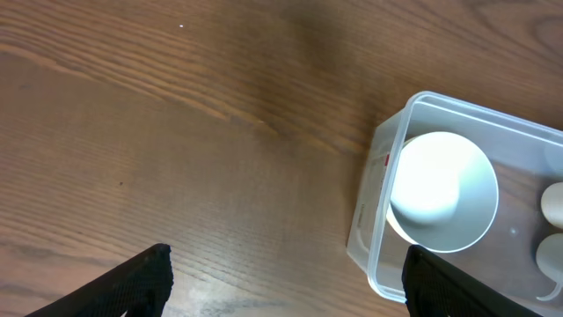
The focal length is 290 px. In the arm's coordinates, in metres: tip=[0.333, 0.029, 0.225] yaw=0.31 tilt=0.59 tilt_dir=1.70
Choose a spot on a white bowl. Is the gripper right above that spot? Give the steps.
White bowl: at (446, 229)
Going straight down, the gripper lands at: (257, 213)
Offset right in the image ≈ 0.201 m
Offset up in the image ≈ -0.014 m
Image right, in the arm's axes = (cos(yaw), sin(yaw)) = (cos(0.31), sin(0.31)) = (0.952, 0.305)
Image up, in the arm's axes = (-sin(yaw), cos(yaw)) = (-0.305, 0.952)
Move = offset right × image right + offset up × image up = 0.201 × (0.952, 0.305) + (-0.014) × (-0.305, 0.952) = (0.196, 0.048) m
Target = tip + move = (0.333, 0.029) + (0.196, 0.048) = (0.529, 0.077) m
Length of the move = √(0.196² + 0.048²) = 0.202 m
Lined up (within 0.02 m)? 0.202 ≥ 0.02, so no
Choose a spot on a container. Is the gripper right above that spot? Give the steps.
Container: at (521, 144)
Going straight down, the gripper lands at: (257, 213)
Offset right in the image ≈ 0.273 m
Offset up in the image ≈ 0.075 m
Image right, in the arm's axes = (cos(yaw), sin(yaw)) = (cos(0.31), sin(0.31)) = (0.952, 0.305)
Image up, in the arm's axes = (-sin(yaw), cos(yaw)) = (-0.305, 0.952)
Move = offset right × image right + offset up × image up = 0.273 × (0.952, 0.305) + 0.075 × (-0.305, 0.952) = (0.237, 0.155) m
Target = tip + move = (0.333, 0.029) + (0.237, 0.155) = (0.570, 0.184) m
Length of the move = √(0.237² + 0.155²) = 0.283 m
Lined up (within 0.02 m)? 0.283 ≥ 0.02, so no
